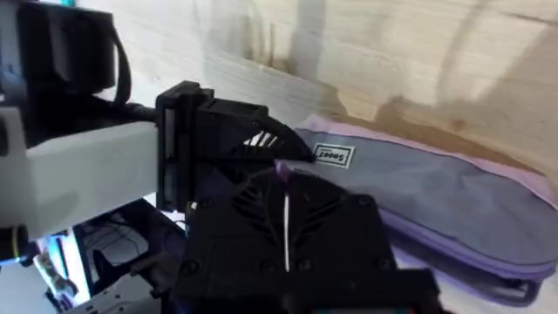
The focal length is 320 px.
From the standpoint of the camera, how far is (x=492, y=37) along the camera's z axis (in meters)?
0.228

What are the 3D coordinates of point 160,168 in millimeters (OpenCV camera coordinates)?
(-96, 13, 251)

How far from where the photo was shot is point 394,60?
274mm

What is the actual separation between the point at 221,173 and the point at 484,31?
224mm

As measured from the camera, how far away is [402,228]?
8.58 inches

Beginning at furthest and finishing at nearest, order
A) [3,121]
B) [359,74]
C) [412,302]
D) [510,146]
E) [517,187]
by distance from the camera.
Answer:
[359,74] > [510,146] > [517,187] > [3,121] > [412,302]

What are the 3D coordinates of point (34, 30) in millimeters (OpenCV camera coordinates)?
(-168, -83, 216)

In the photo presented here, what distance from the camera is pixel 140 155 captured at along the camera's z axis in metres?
0.235

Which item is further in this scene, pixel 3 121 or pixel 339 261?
pixel 3 121

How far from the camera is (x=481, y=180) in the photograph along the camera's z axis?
0.216 meters

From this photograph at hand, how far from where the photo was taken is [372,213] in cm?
14.2

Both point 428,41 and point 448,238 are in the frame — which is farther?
point 428,41

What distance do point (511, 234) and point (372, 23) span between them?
0.625 feet

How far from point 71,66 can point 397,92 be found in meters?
0.260

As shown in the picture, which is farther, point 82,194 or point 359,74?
point 359,74

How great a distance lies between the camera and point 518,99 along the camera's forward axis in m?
0.231

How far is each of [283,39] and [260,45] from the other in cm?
3.4

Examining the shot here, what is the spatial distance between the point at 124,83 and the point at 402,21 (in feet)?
0.751

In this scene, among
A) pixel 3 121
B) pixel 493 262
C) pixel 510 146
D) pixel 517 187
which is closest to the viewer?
pixel 3 121

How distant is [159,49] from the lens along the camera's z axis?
47.1 centimetres

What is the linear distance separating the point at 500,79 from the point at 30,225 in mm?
320

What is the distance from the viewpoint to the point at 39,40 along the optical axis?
0.220 meters

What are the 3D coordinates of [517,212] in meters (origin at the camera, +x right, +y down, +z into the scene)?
(0.147, 0.038, 0.200)
